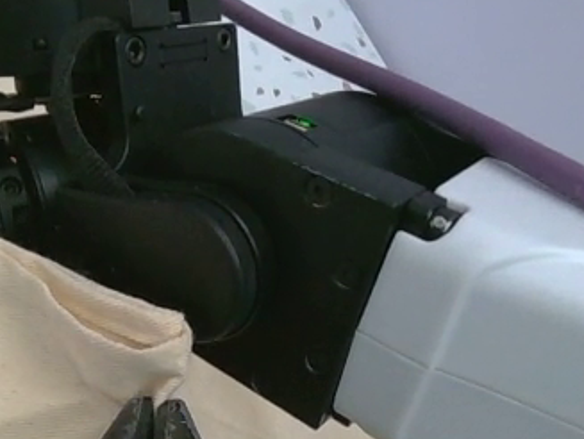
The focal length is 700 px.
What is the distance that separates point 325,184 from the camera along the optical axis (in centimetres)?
13.8

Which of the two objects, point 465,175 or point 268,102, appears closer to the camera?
point 465,175

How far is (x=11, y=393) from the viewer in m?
0.152

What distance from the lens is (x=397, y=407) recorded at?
0.146m

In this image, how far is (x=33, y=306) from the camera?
15.2cm

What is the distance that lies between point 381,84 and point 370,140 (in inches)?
1.57

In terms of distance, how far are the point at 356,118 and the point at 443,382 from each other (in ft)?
0.220

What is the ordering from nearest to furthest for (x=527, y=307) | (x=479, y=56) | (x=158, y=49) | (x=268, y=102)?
1. (x=527, y=307)
2. (x=158, y=49)
3. (x=268, y=102)
4. (x=479, y=56)

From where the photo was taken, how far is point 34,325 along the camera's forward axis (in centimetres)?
15.3

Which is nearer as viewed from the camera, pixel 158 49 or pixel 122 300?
pixel 122 300

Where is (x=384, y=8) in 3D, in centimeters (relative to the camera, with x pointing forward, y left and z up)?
(63.0, -7.6, 17.8)

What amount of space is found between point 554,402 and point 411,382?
26 mm

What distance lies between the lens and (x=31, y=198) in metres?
0.184

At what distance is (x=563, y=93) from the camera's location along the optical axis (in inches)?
21.45

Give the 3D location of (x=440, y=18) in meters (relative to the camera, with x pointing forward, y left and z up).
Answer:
(0.599, -0.116, 0.159)

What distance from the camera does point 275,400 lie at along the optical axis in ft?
0.519

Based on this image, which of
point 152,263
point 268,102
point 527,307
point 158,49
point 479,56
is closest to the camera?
point 527,307

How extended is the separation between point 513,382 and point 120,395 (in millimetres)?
82

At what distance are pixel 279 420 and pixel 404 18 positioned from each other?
0.409m

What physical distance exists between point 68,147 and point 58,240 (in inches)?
1.05

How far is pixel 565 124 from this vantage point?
1.787ft

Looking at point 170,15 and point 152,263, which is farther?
point 170,15

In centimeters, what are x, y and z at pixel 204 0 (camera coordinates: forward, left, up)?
(19.9, 2.5, 6.0)
